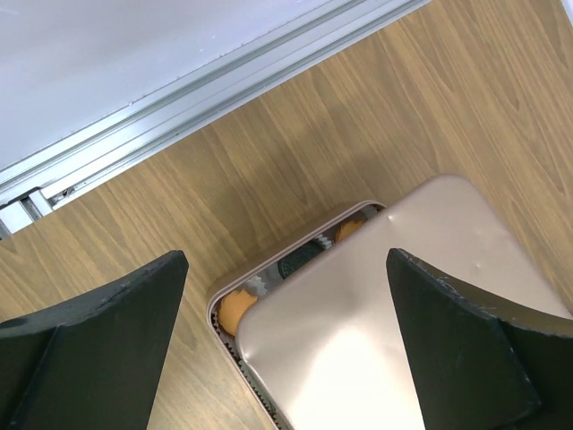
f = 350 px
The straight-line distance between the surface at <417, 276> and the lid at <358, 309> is 10.9 cm.
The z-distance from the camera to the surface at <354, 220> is 32.3 cm.
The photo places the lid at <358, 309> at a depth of 21.8 cm.
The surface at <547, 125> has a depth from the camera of 42.8 cm.
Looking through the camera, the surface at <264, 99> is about 34.6 cm away.
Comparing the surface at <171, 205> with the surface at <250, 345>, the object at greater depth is the surface at <171, 205>.
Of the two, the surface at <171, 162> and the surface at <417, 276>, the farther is the surface at <171, 162>.
